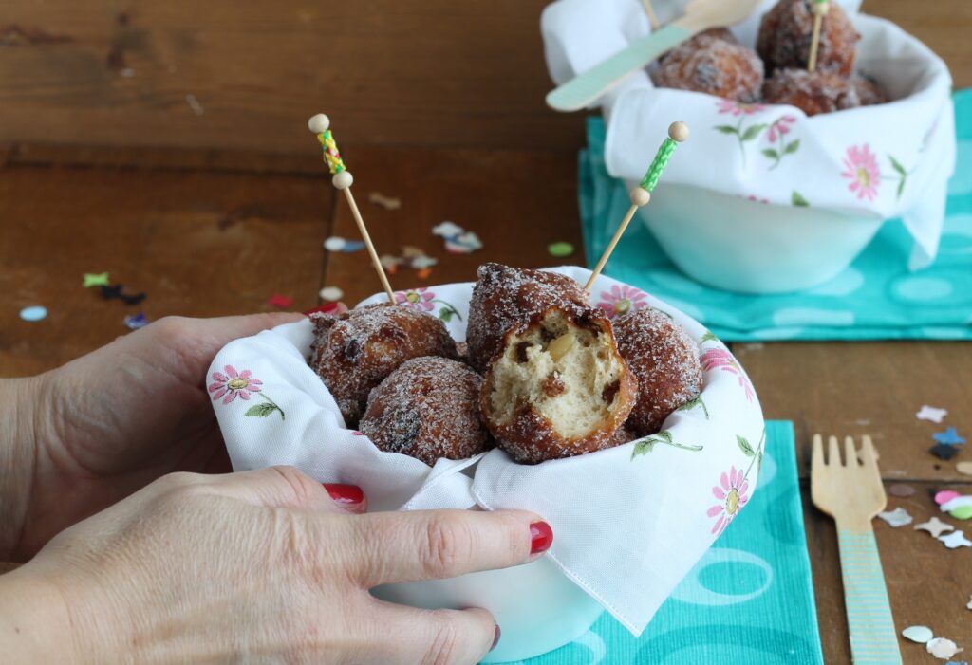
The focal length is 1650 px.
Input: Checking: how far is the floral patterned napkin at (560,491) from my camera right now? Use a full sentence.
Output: The estimated depth of the floral patterned napkin at (560,491) from the camera is 43.8 centimeters.
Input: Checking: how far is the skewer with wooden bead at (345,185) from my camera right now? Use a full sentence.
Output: The estimated depth of the skewer with wooden bead at (345,185) from the camera is 48.1 centimeters.
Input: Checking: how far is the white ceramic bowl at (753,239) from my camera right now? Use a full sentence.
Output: The estimated depth of the white ceramic bowl at (753,239) from the camera is 63.6 centimeters.
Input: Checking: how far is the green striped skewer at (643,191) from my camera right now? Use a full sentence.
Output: The estimated depth of the green striped skewer at (643,191) from the camera is 47.1 centimeters.
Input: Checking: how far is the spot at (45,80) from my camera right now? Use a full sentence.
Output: The estimated depth of the spot at (45,80) from the camera is 79.6 centimeters.
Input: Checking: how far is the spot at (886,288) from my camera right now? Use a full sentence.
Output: The estimated depth of the spot at (886,288) from the camera is 66.3 centimeters.
